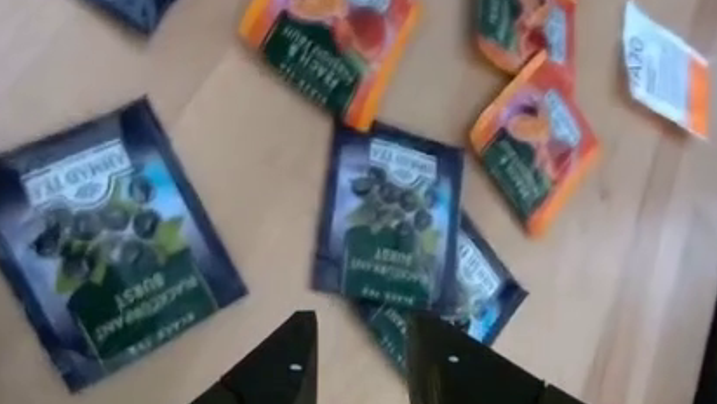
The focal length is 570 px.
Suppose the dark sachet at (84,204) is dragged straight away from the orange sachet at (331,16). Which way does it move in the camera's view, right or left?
Left.
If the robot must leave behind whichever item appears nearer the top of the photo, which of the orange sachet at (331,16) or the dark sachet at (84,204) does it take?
The dark sachet.
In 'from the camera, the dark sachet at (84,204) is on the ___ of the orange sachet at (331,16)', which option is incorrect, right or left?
Right.
